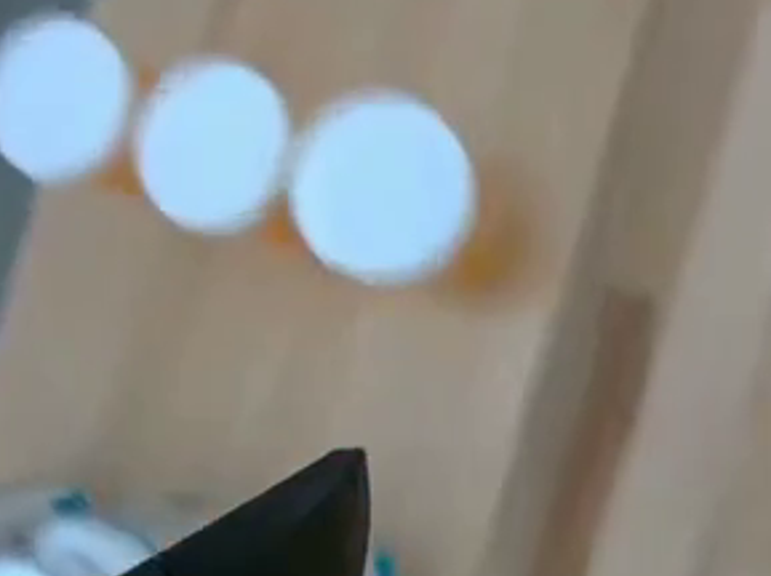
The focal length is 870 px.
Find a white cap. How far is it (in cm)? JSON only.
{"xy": [380, 182], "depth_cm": 21.1}
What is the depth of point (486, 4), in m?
0.28
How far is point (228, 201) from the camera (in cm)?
21.9
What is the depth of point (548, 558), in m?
0.41
